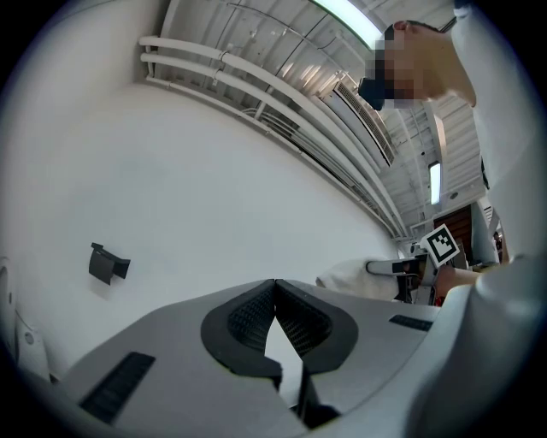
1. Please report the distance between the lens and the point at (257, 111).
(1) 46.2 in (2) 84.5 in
(1)
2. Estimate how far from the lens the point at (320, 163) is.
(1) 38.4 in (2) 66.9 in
(2)
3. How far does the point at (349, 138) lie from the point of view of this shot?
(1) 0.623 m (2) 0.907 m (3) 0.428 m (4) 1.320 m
(4)
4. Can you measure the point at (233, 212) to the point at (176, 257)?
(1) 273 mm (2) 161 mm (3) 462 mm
(3)
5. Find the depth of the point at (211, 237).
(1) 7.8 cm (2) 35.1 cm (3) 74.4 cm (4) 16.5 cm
(3)
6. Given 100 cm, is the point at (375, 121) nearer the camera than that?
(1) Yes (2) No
(2)
